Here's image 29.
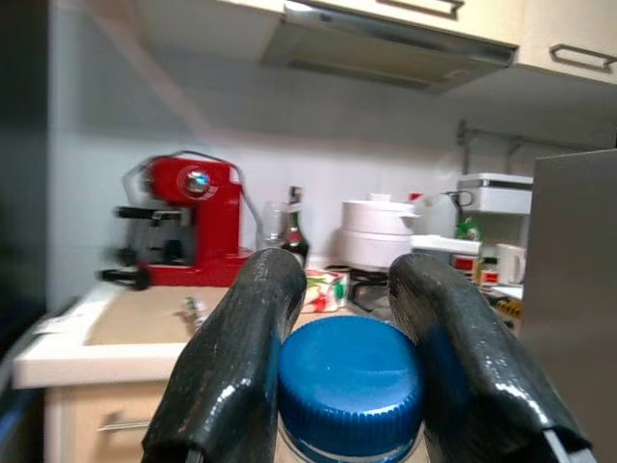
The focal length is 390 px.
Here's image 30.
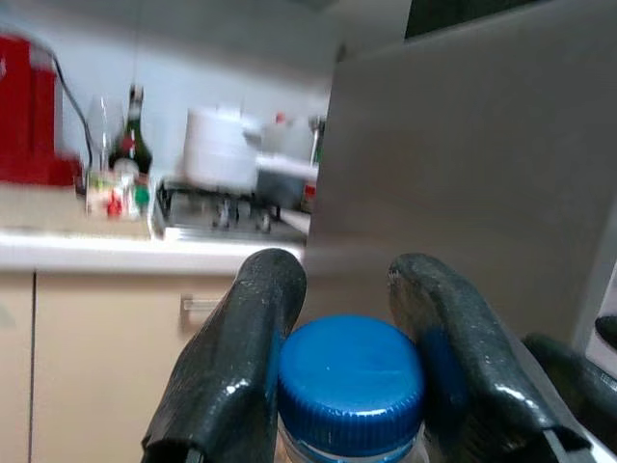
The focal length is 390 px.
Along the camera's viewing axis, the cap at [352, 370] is 7 centimetres out.
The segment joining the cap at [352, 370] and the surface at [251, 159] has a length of 88 centimetres.
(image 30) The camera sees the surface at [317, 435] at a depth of 6 centimetres.
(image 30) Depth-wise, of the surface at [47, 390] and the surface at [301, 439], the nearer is the surface at [301, 439].
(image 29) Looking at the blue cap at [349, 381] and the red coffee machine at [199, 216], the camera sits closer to the blue cap.
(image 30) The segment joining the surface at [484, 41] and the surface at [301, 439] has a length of 37 centimetres.
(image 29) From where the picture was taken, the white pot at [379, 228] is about 94 centimetres away.
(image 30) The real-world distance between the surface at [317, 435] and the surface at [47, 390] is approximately 66 centimetres.
